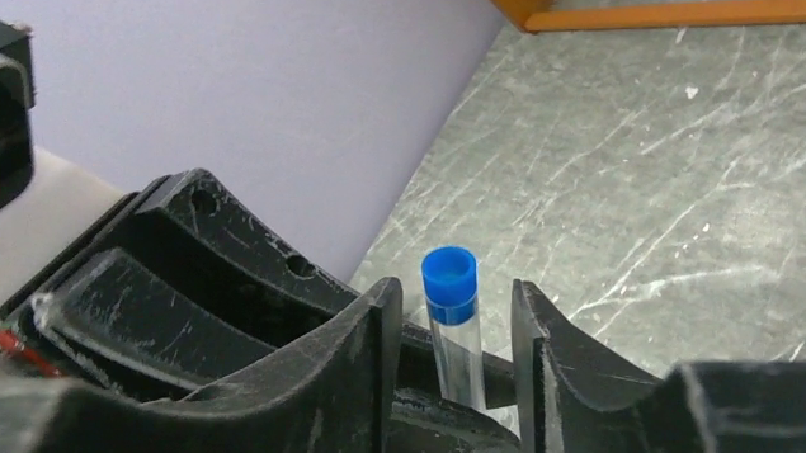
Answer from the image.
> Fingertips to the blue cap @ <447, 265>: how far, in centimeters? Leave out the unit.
2.5
